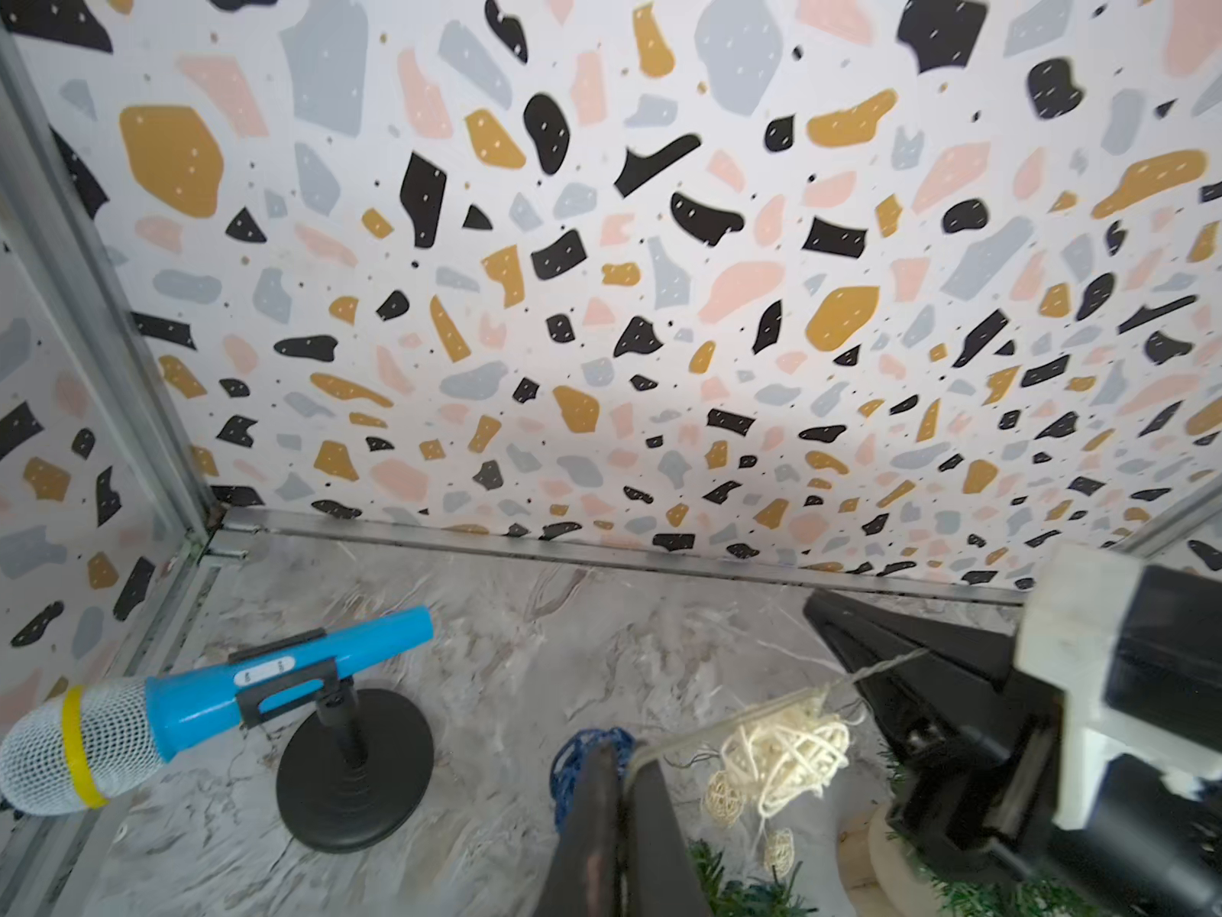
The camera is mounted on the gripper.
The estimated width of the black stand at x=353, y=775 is 4.4 inches.
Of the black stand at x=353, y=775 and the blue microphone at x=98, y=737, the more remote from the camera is the black stand.
